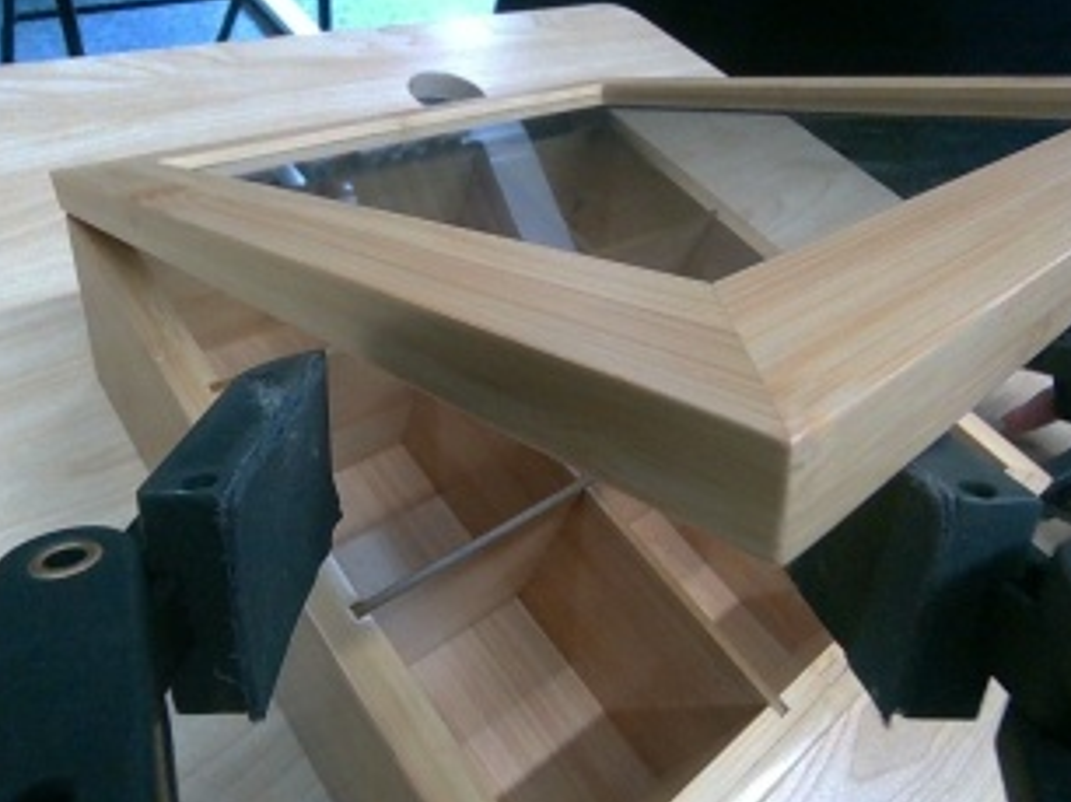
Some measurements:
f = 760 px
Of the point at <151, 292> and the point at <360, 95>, the point at <151, 292> is higher.
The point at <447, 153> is 76 mm above the table.
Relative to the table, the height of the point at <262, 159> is 79 mm.
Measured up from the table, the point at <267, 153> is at 79 mm.
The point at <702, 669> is 61 mm above the table.
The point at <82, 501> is 0 mm above the table.
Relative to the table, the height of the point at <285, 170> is 79 mm.
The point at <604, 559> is 59 mm above the table.
